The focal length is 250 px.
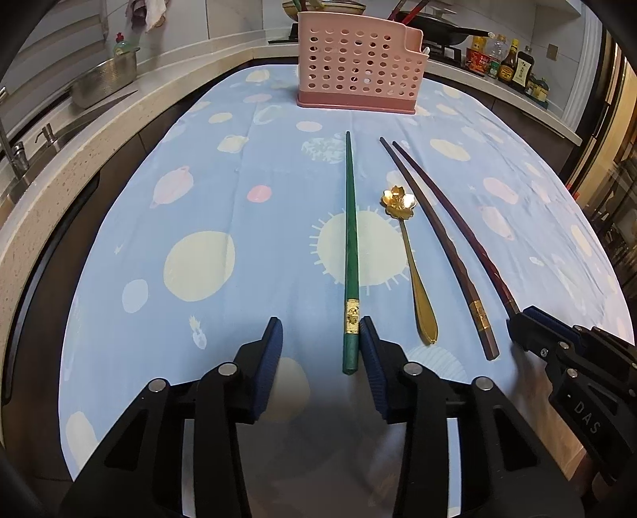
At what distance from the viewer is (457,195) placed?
0.644 ft

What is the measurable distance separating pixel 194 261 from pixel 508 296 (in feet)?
0.723

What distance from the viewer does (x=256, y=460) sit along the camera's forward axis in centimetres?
8.3

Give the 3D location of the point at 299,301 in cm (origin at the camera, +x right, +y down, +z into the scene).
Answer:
(-1.1, 2.4, 13.4)

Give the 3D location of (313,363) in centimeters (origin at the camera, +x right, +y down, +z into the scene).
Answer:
(-0.3, 5.3, 11.5)

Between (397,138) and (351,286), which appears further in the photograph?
(397,138)

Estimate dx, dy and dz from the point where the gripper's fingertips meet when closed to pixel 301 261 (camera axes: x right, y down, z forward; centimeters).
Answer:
(-1.1, -3.3, 1.9)

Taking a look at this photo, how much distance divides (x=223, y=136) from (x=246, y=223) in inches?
5.79

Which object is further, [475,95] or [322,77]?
[475,95]

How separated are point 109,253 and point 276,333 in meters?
0.163

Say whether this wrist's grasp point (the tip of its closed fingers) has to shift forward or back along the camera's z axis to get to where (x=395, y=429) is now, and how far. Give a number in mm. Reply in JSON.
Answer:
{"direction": "back", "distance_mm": 36}

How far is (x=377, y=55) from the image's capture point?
0.233 m

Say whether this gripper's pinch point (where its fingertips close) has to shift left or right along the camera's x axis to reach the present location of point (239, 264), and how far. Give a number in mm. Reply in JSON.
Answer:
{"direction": "left", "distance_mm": 49}

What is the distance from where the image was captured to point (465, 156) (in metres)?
0.245

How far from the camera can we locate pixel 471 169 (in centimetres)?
22.8

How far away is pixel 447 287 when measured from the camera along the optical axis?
5.60 inches

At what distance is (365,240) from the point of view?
0.161 meters

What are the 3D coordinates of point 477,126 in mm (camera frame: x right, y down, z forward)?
(284, -237, 326)

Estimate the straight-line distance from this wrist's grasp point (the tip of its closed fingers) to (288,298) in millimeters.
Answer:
22

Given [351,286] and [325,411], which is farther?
[351,286]

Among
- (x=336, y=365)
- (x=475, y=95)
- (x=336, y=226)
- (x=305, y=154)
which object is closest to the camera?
(x=336, y=365)

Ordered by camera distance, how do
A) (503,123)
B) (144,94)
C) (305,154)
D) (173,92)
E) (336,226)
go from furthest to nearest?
(503,123) > (173,92) > (144,94) > (305,154) > (336,226)

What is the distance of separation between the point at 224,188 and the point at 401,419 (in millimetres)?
194

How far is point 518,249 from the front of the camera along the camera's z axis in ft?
0.539

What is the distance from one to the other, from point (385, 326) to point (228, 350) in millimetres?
86

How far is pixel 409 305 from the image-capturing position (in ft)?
0.442

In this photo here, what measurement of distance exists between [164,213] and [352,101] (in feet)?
0.924
